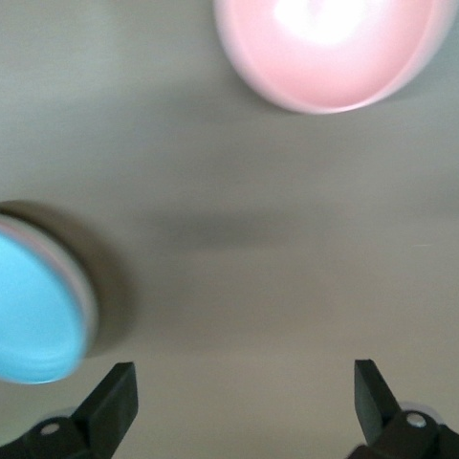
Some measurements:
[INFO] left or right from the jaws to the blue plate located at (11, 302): left
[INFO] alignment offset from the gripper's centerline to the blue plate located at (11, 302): left: 26.6 centimetres, down: 4.4 centimetres
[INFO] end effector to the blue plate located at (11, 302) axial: 22.9 centimetres
